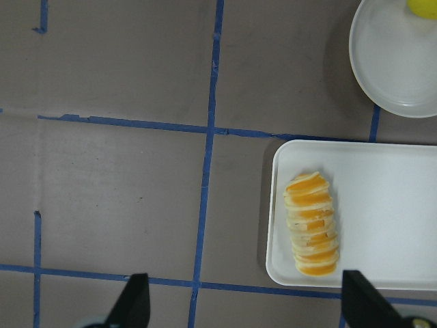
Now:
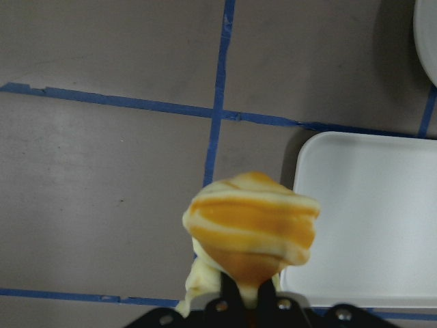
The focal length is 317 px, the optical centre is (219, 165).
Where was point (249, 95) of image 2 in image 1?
[233, 115]
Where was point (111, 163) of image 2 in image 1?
[134, 169]
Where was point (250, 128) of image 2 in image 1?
[235, 140]
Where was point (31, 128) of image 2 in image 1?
[78, 145]
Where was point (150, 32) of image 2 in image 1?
[161, 75]
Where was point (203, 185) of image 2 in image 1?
[201, 184]
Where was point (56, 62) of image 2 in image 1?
[97, 98]
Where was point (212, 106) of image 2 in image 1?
[206, 125]
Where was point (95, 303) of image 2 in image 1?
[121, 282]
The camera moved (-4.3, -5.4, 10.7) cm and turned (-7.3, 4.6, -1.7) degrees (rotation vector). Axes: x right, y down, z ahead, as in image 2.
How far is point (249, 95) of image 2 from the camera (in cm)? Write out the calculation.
Match in image 1: (233, 115)
Lens distortion: small
With the camera's turn undone = (233, 115) rotated by (7.3, -4.6, 1.7) degrees = (210, 73)
Disparity in x = 210 - 249 = -39 px
Pixels from centre = 210 - 219 = -9 px
Depth = (focal length × move right - pixels from centre × move ahead) / disparity = (317 × (-4.3) - (-9) × 10.7) / (-39) = (-1363.1 - (-96.3)) / (-39) = -1266.8 / (-39) = 32.5 cm
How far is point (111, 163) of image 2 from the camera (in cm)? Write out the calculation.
Match in image 1: (134, 169)
Lens distortion: small
With the camera's turn undone = (134, 169) rotated by (7.3, -4.6, 1.7) degrees = (106, 125)
Disparity in y = 125 - 163 = -38 px
Pixels from centre = 125 - 165 = -40 px
Depth = (focal length × move down - pixels from centre × move ahead) / disparity = (317 × (-5.4) - (-40) × 10.7) / (-38) = (-1711.8 - (-428)) / (-38) = -1283.8 / (-38) = 33.8 cm
